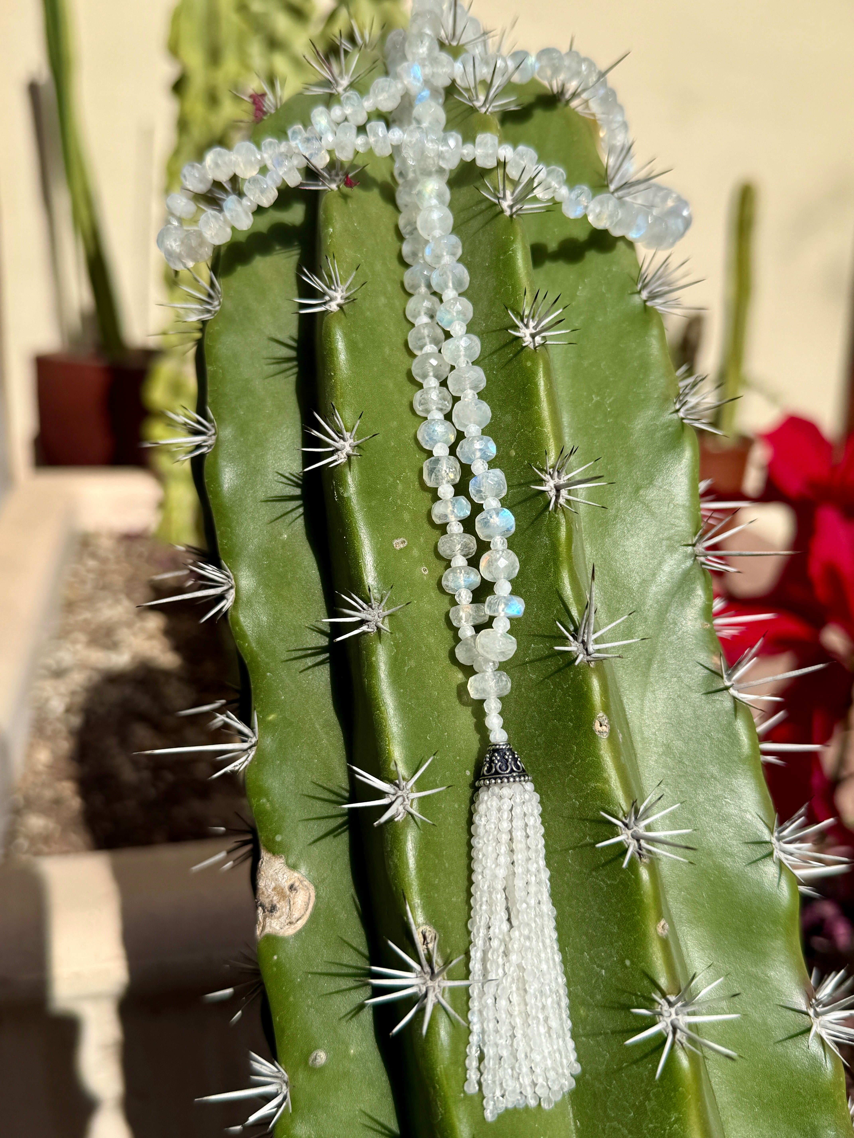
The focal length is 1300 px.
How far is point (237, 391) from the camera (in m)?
0.320
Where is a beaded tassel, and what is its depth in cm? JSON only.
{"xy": [513, 948], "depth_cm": 29.0}
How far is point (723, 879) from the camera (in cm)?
31.4
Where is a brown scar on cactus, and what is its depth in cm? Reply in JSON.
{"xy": [281, 897], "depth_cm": 30.5}
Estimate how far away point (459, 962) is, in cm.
29.3
